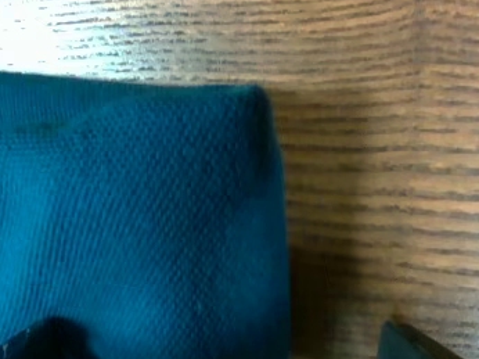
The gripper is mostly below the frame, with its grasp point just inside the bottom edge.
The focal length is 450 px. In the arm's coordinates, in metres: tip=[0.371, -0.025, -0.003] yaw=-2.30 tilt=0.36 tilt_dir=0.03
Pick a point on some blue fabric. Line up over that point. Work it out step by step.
Blue fabric: at (15, 200)
Spot straight below the gripper: (230, 342)
Offset right in the image: about -0.040 m
Offset up in the image: about 0.031 m
Image right, in the arm's axes = (cos(yaw), sin(yaw)) = (cos(-2.30), sin(-2.30)) = (-0.666, -0.746)
Image up, in the arm's axes = (-sin(yaw), cos(yaw)) = (0.746, -0.666)
Move = offset right * image right + offset up * image up = -0.040 * (-0.666, -0.746) + 0.031 * (0.746, -0.666) = (0.050, 0.009) m
Goal = tip + move = (0.371, -0.025) + (0.050, 0.009) = (0.421, -0.016) m
Length of the move = sqrt(0.050^2 + 0.009^2) = 0.051 m
Lined up before the move (within 0.02 m)? 0.051 >= 0.02, so no
